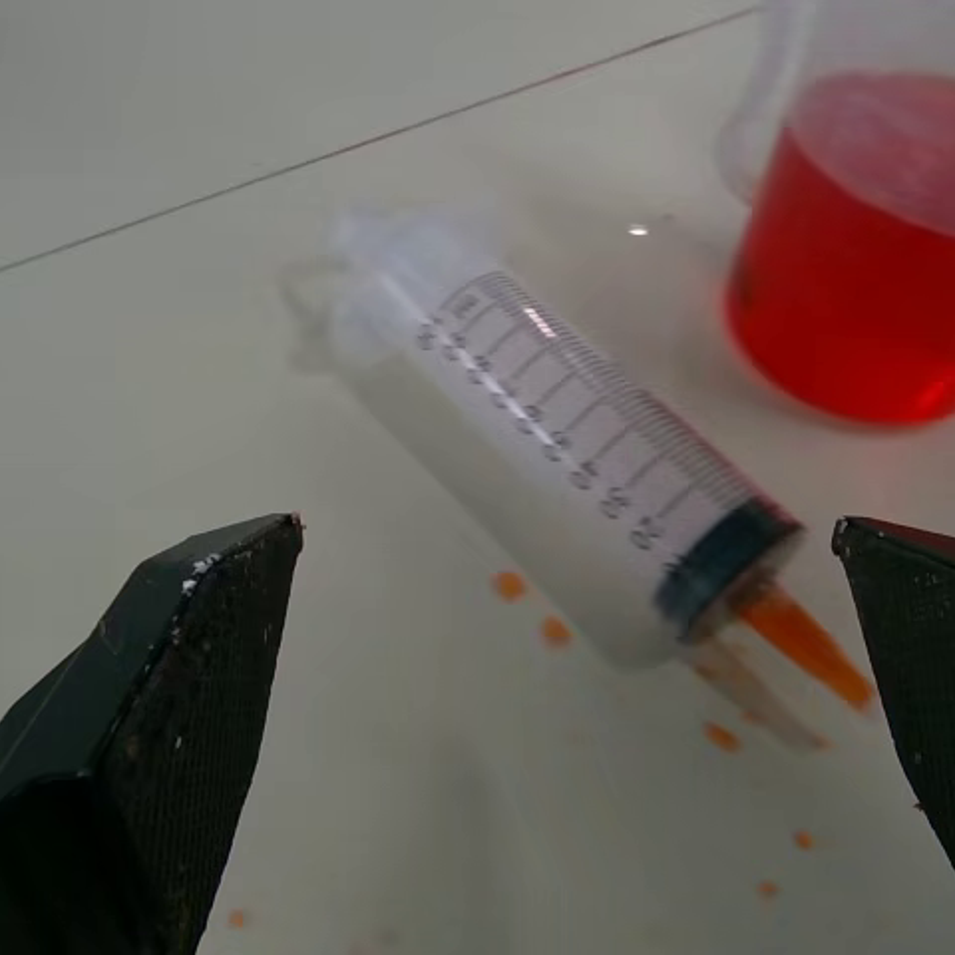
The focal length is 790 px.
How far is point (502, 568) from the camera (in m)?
0.180
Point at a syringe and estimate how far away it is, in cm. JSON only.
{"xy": [631, 522], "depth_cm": 17.2}
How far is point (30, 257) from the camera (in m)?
0.232
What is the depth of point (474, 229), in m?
0.253
